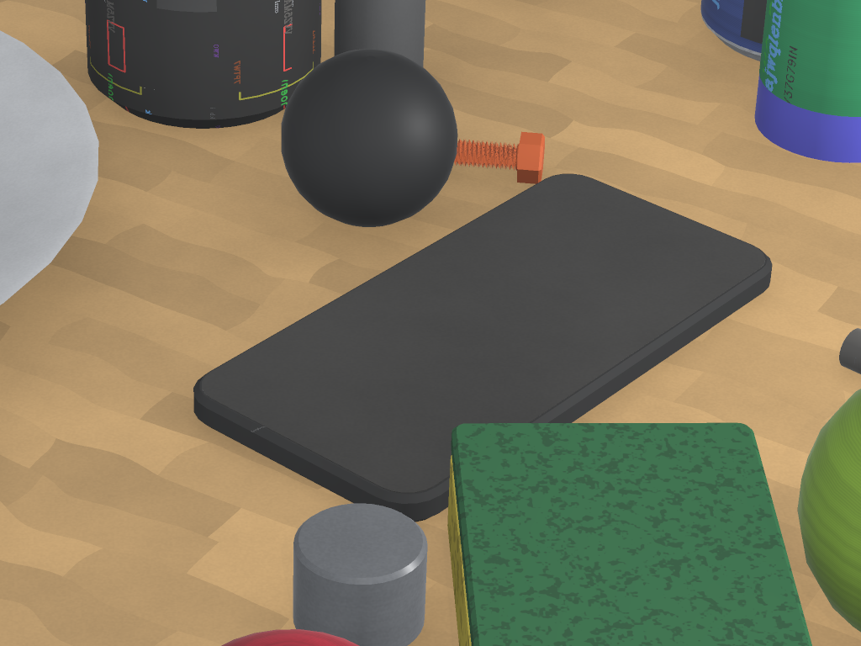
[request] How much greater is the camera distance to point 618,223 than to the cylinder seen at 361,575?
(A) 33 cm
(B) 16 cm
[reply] B
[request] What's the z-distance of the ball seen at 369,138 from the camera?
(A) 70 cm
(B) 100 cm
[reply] A
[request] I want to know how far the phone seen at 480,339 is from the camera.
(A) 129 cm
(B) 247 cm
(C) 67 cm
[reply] C
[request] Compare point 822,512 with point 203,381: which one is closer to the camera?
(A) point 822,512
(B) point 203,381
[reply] A
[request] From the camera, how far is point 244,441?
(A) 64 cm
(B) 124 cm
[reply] A
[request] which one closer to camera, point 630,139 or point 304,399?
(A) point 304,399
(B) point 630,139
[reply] A
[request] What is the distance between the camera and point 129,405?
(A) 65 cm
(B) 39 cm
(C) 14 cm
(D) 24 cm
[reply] A
